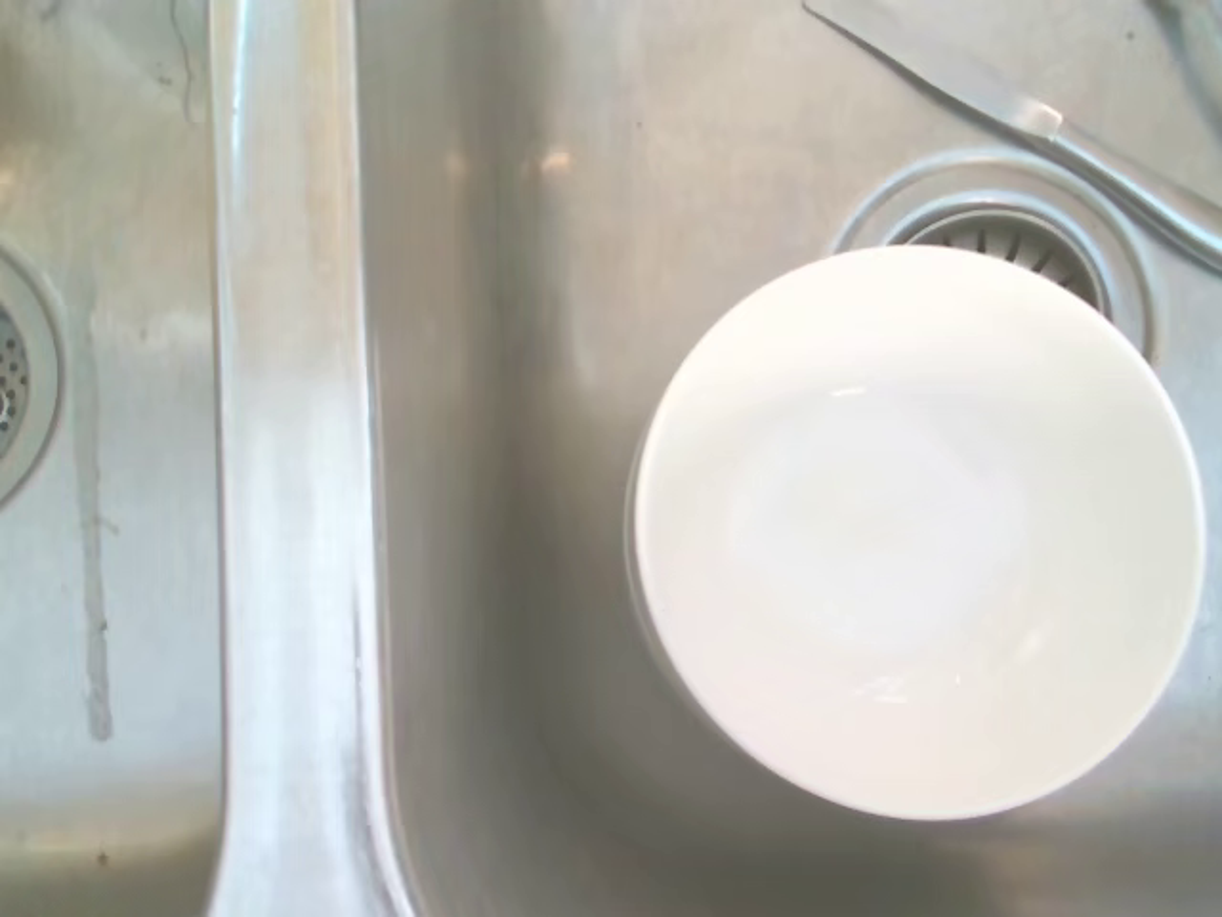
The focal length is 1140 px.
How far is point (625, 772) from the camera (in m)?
0.422
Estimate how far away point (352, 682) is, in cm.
22.0
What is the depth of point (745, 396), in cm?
33.3
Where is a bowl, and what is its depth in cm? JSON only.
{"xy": [917, 537], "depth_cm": 34.7}
